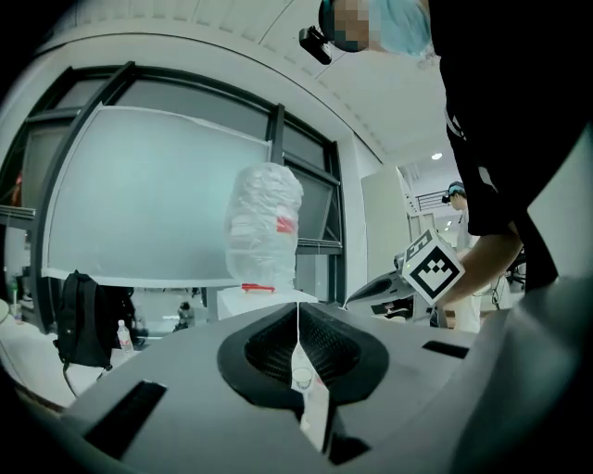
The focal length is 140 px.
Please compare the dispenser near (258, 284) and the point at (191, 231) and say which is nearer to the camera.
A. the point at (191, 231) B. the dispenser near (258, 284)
B

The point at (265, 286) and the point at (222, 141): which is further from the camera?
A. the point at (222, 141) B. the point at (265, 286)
A

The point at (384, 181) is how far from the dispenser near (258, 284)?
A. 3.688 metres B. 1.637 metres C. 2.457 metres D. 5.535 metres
B

